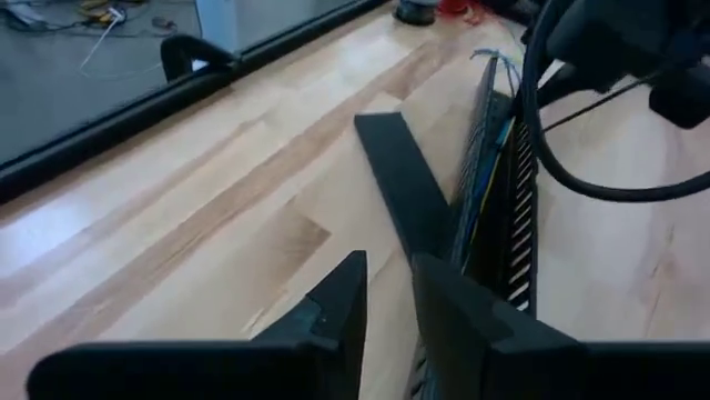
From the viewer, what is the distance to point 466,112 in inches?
16.45

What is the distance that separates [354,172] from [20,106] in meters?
1.92

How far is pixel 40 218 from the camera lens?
10.36 inches

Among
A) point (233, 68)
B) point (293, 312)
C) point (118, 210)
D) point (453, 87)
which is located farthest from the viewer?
point (453, 87)

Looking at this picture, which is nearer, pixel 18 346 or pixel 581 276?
pixel 18 346

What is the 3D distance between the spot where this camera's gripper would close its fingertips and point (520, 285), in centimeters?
18.6

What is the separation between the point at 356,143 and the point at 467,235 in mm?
143

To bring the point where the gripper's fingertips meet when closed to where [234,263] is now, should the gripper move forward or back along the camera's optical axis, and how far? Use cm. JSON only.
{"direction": "forward", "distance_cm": 15.4}

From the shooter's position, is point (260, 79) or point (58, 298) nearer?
point (58, 298)

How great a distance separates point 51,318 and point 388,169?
0.27m

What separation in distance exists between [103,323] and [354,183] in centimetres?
21.0

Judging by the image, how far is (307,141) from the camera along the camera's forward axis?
35.4 centimetres

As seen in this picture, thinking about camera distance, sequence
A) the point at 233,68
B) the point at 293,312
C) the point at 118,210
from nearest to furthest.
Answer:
the point at 293,312 < the point at 118,210 < the point at 233,68

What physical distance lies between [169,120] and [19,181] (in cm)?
12.3

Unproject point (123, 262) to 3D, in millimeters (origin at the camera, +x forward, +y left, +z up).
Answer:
(251, 165, -42)

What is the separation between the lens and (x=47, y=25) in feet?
6.26

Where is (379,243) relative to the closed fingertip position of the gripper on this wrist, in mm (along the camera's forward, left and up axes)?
(182, -8, -13)

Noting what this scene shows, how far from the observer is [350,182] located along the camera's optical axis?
0.33 m

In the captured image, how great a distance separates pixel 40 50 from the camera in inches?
69.74

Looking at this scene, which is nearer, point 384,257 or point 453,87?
point 384,257

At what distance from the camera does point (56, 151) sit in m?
0.28

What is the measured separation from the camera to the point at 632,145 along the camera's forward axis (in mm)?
423

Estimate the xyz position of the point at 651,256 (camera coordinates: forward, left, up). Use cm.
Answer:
(32.0, -26.5, -4.7)

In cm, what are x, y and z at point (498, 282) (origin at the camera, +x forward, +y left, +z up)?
(27.0, -10.6, -5.9)

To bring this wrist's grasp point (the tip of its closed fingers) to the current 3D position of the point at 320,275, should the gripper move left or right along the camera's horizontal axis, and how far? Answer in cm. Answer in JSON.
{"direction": "left", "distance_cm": 3.8}

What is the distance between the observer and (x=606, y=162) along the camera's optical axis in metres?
0.40

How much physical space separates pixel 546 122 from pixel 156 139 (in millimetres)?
425
